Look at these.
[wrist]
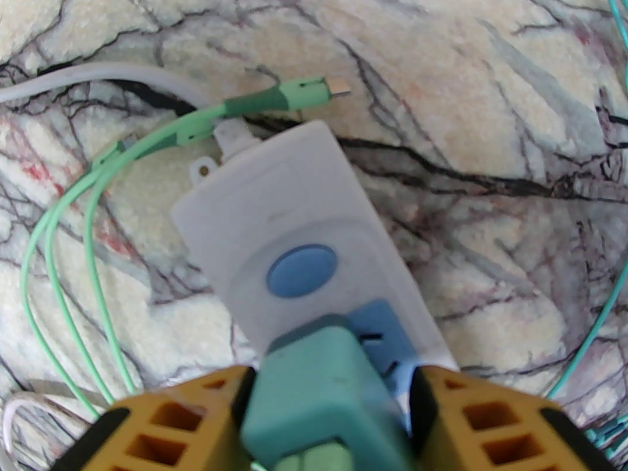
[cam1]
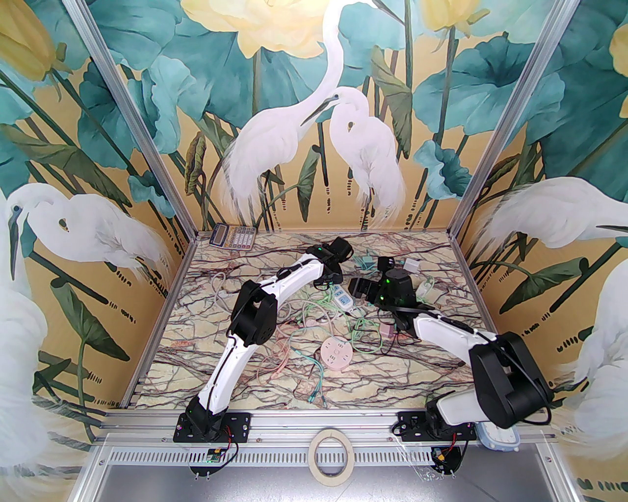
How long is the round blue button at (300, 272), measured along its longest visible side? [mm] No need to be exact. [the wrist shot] 21
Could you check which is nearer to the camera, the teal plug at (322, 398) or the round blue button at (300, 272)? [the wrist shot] teal plug
